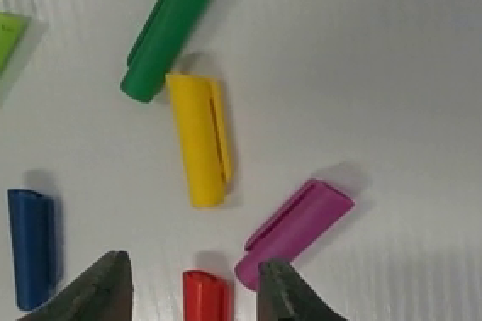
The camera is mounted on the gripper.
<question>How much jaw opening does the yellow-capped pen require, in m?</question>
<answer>0.015</answer>
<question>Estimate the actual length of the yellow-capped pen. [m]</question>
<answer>0.040</answer>
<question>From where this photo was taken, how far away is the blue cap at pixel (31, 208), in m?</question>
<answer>0.220</answer>
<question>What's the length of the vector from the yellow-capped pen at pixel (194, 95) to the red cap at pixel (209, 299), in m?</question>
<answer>0.064</answer>
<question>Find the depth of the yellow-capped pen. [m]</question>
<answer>0.197</answer>
